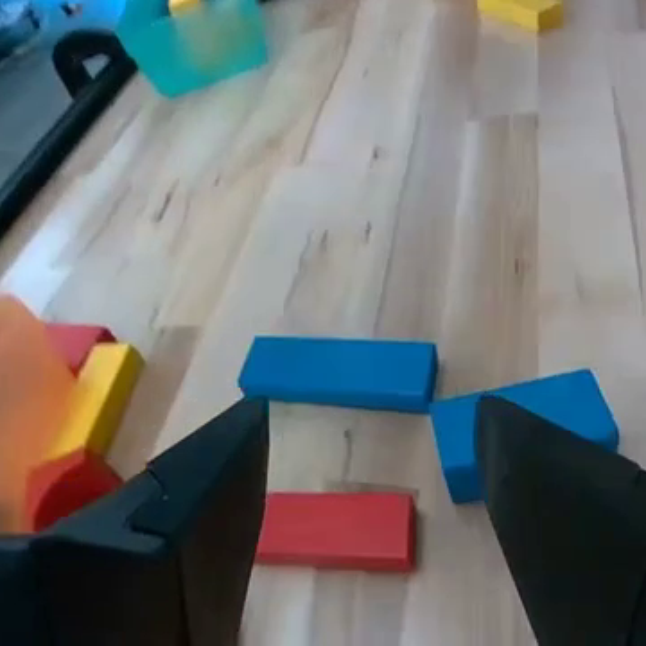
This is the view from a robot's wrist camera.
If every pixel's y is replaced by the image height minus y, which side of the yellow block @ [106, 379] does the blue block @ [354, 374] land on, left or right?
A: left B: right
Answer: B
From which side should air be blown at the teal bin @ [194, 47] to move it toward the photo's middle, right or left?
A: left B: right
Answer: A
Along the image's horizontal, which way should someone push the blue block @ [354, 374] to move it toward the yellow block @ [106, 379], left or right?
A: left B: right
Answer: A
